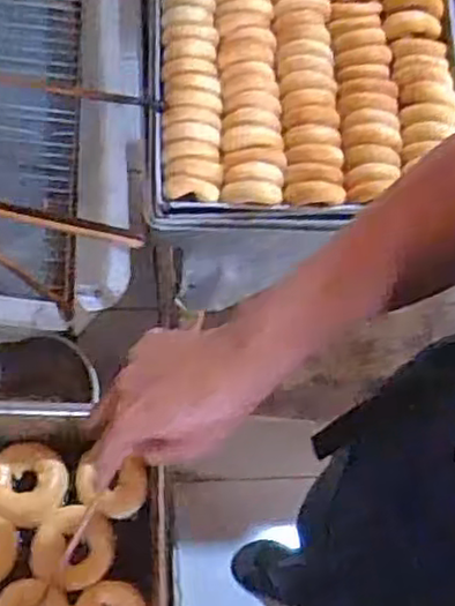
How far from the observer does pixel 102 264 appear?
1036 millimetres

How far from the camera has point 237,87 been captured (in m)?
0.98

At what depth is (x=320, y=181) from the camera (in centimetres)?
94.4

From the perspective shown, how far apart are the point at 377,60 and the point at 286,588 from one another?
99.5 cm

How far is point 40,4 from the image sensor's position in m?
1.12

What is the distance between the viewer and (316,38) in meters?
1.01

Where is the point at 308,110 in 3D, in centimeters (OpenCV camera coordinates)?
(9.6, -23.4, 97.5)

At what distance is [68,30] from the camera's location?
1129 mm

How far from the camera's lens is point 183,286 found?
3.521 feet

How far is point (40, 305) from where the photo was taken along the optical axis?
78.5 cm

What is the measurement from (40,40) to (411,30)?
0.51m

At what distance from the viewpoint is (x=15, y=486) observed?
2.435ft

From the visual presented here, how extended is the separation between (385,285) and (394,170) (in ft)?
1.40

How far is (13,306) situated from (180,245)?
0.866 feet

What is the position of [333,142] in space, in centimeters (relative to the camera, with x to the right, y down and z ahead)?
(12.3, -19.3, 96.7)

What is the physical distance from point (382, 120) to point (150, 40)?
311 mm

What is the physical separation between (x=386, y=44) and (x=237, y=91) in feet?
0.67

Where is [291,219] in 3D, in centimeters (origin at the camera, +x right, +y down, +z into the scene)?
(7.3, -9.9, 95.5)
